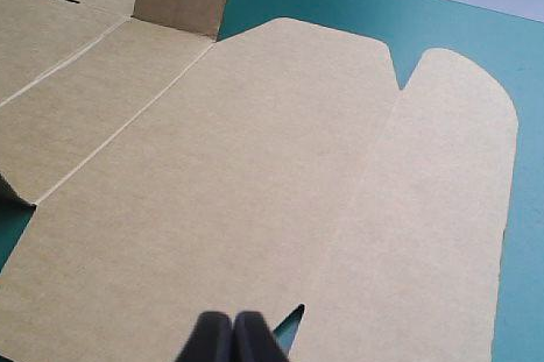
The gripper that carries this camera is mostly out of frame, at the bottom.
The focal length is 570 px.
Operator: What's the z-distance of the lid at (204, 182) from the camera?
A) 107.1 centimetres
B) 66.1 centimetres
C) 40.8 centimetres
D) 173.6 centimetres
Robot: C)
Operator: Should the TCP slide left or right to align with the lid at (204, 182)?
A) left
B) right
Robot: A)
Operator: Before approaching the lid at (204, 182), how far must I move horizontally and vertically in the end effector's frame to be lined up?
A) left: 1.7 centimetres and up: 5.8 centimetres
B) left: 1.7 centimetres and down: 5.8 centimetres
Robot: B)
